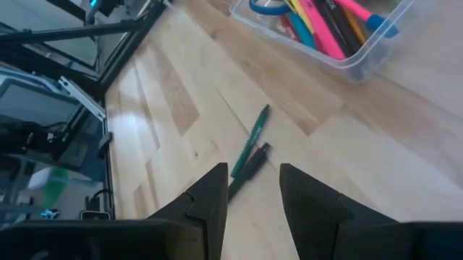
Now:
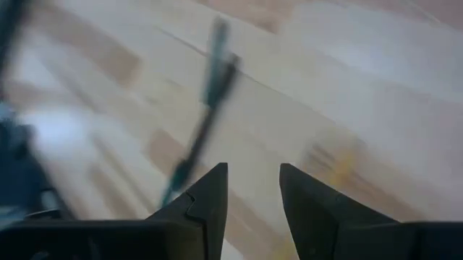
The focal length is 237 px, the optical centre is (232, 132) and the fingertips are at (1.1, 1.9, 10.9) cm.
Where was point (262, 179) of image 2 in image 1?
out of view
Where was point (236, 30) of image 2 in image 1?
[276, 122]
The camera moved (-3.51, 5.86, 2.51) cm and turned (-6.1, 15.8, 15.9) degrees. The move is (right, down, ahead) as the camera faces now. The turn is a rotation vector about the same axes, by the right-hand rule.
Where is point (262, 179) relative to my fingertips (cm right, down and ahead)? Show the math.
Match in image 1: out of view, so can't triangulate
Estimated depth ≈ 20.1 cm
Right of the camera = (x − centre x) × depth / focal length = (262 − 232) × 20.1 / 237 = 2.5 cm
Down from the camera = (y − centre y) × depth / focal length = (179 − 132) × 20.1 / 237 = 4.0 cm
Offset = (right, down, depth) − fingertips = (2.5, 4.0, 20.1) − (1.1, 1.9, 10.9) = (1.4, 2.1, 9.2) cm
Would closing now pinch that exact spot? no
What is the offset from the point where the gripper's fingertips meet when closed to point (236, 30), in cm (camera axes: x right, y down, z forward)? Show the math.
Match in image 1: (276, 122)
Lens distortion: small
With the camera's turn undone = (276, 122) rotated by (6.1, -15.8, -15.9) degrees = (203, 94)
Shift in y = 94 − 30 = 64 px
Pixels from centre = 94 − 132 = -38 px
Depth = (focal length × move down − pixels from centre × move ahead) / shift = (237 × 5.86 − (-38) × 2.51) / 64 = (1388.82 − (-95.38)) / 64 = 1484.2 / 64 = 23.2 cm
Right of the camera = (x − centre x) × depth / focal length = (236 − 232) × 23.2 / 237 = 0.4 cm
Down from the camera = (y − centre y) × depth / focal length = (30 − 132) × 23.2 / 237 = -10.0 cm
Offset = (right, down, depth) − fingertips = (0.4, -10.0, 23.2) − (1.1, 1.9, 10.9) = (-0.7, -11.9, 12.3) cm
Would closing now pinch that exact spot? no
